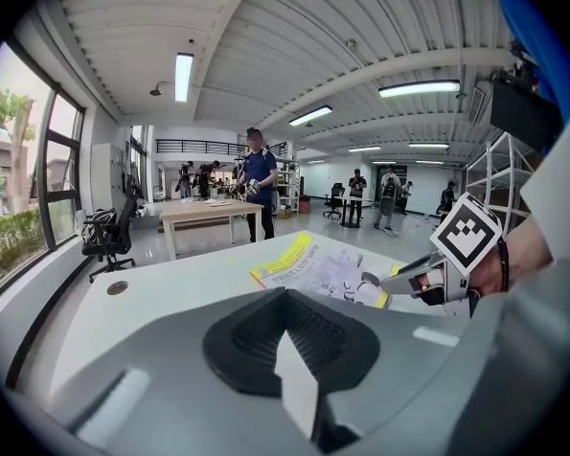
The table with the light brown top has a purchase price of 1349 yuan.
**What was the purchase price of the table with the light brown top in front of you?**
Its purchase price was 1349 yuan.

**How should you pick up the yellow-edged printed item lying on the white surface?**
Pinch an edge gently, without creasing it.

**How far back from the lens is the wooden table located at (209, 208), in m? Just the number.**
1.29

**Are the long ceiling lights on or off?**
On

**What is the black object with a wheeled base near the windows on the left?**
Chair

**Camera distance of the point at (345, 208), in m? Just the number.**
3.84

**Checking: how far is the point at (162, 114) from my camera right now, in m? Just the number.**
2.14

